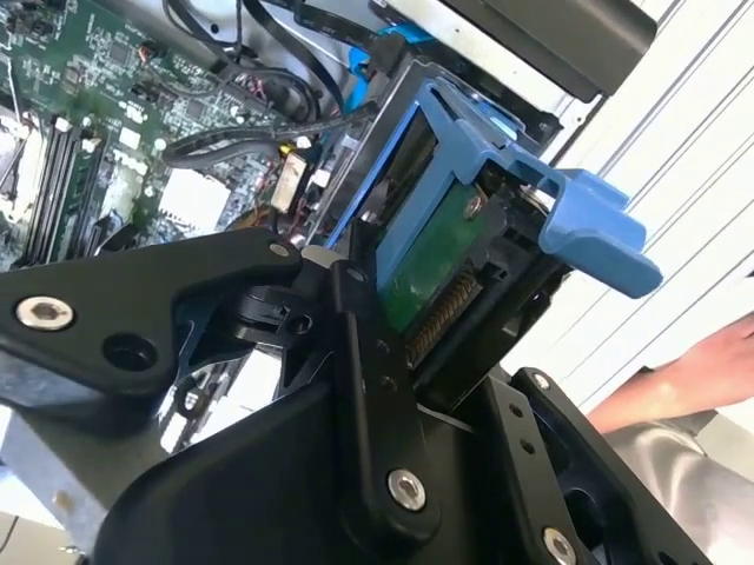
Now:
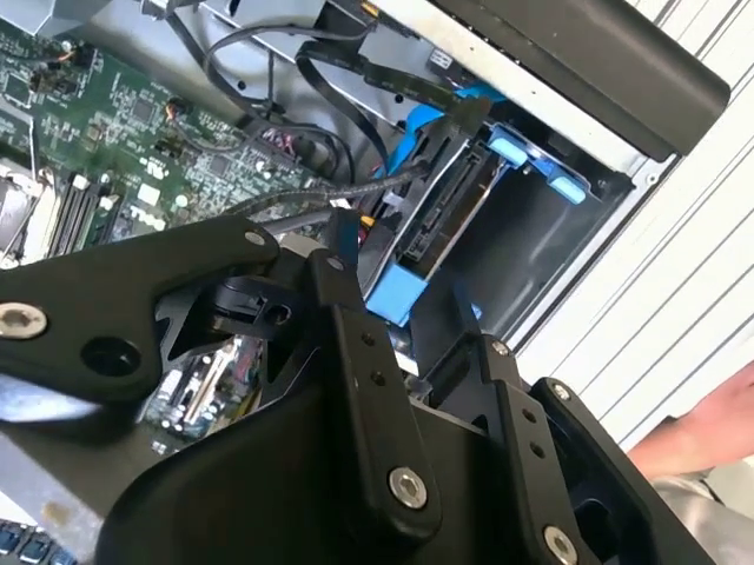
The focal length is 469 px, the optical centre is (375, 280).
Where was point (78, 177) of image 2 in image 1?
[60, 119]
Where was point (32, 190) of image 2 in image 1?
[19, 132]
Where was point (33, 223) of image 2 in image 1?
[23, 164]
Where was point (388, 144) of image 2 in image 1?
[342, 87]
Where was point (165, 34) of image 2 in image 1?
out of view
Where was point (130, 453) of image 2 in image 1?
on the gripper
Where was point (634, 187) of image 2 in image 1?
[562, 128]
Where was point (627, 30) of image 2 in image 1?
out of view
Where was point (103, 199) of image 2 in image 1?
[84, 141]
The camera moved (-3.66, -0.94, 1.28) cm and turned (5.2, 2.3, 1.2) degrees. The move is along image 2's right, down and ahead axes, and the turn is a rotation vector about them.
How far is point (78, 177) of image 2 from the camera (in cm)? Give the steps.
Match in image 1: (60, 119)
Lens distortion: small
Corrected for the turn = (60, 119) rotated by (-5.2, -2.3, -1.2) degrees = (38, 168)
Shift in x = 38 - 78 = -40 px
Pixels from centre = 38 - 375 = -337 px
Depth = (focal length * move right - pixels from centre * move ahead) / shift = (469 * (-3.66) - (-337) * 1.28) / (-40) = (-1716.54 - (-431.36)) / (-40) = -1285.18 / (-40) = 32.1 cm
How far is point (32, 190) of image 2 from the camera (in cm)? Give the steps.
Match in image 1: (19, 132)
Lens distortion: small
Corrected for the turn = (19, 132) rotated by (-5.2, -2.3, -1.2) degrees = (-5, 181)
Shift in x = -5 - 32 = -37 px
Pixels from centre = -5 - 375 = -380 px
Depth = (focal length * move right - pixels from centre * move ahead) / shift = (469 * (-3.66) - (-380) * 1.28) / (-37) = (-1716.54 - (-486.4)) / (-37) = -1230.14 / (-37) = 33.2 cm
